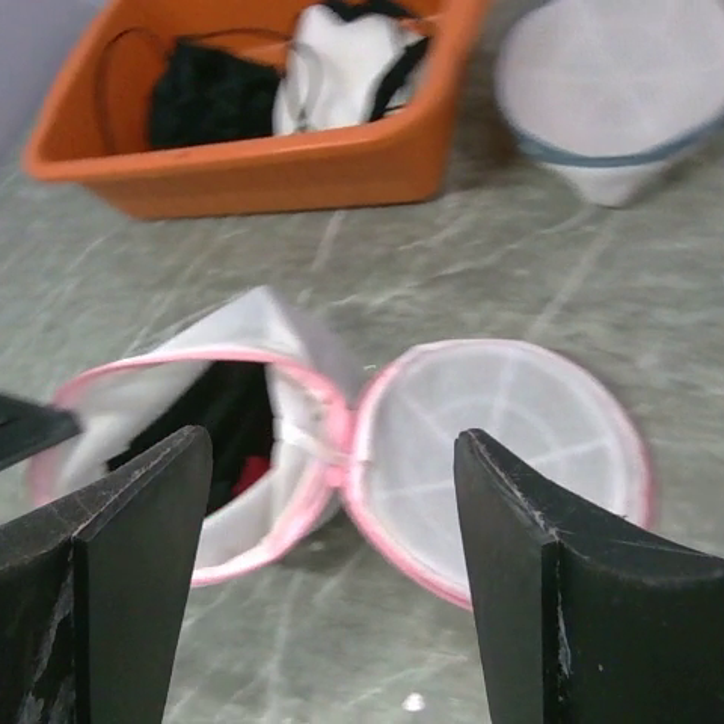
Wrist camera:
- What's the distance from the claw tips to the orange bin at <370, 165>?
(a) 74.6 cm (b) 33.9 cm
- (b)
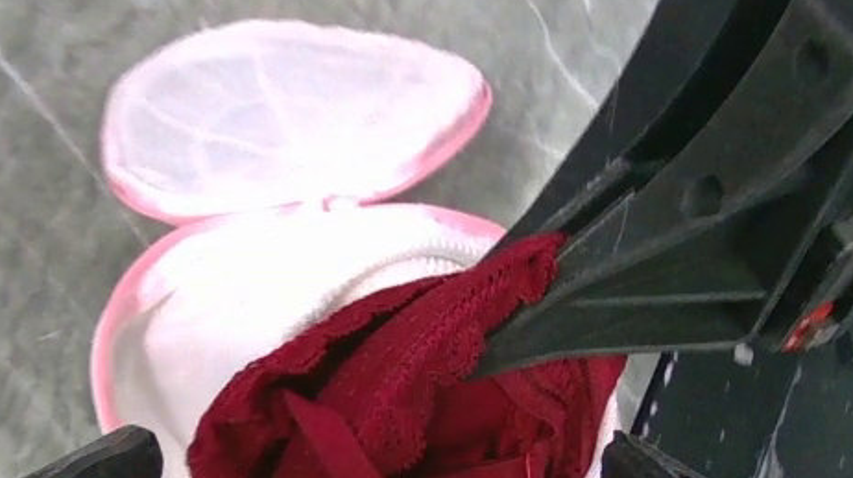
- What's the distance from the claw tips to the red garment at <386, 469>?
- 1.8 cm
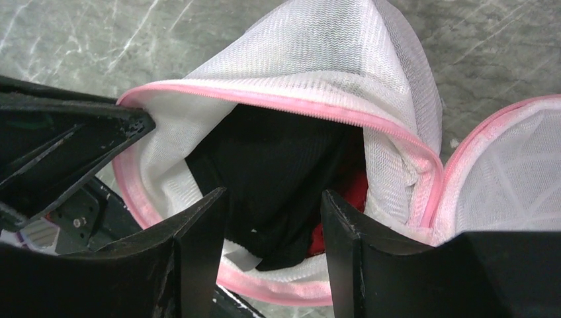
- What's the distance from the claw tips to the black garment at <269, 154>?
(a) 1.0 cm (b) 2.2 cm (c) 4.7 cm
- (b)
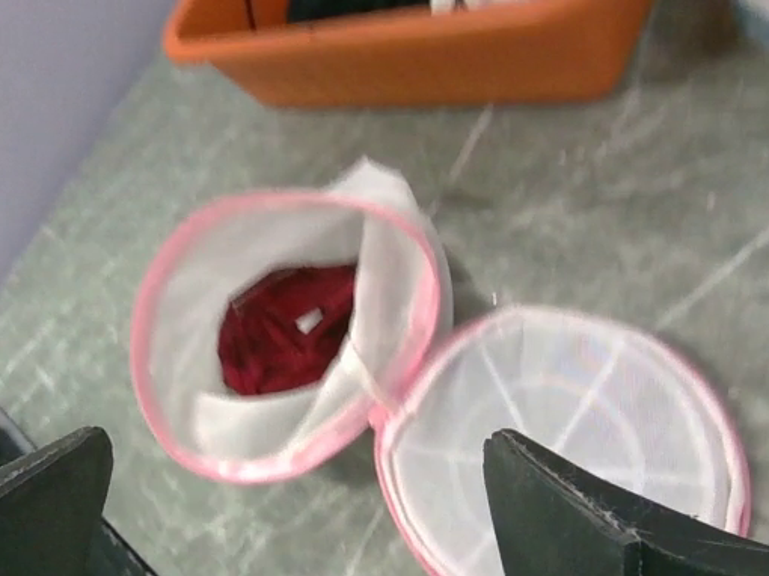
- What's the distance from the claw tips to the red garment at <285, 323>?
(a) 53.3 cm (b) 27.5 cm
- (b)
